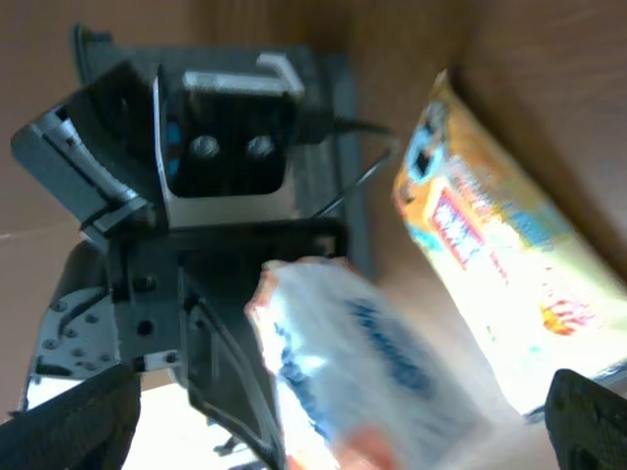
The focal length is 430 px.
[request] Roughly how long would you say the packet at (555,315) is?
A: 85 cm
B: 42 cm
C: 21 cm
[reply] C
